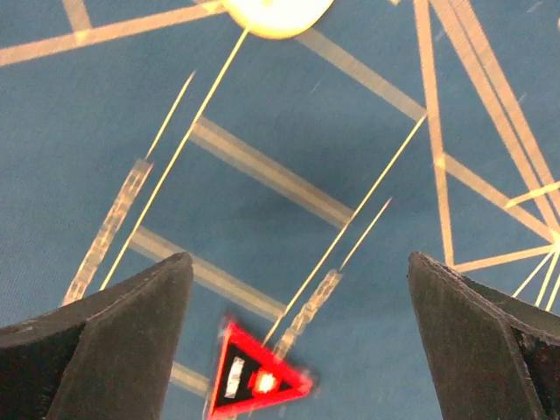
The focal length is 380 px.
Query: What's the camera's distance to pixel (216, 356), in metres?
Result: 0.212 metres
Query: Work out how far pixel (132, 288) is from pixel (137, 52). In metres, please.
Result: 0.112 metres
Query: distance pixel (109, 221) and pixel (216, 356)
In metres, please.
Result: 0.092 metres
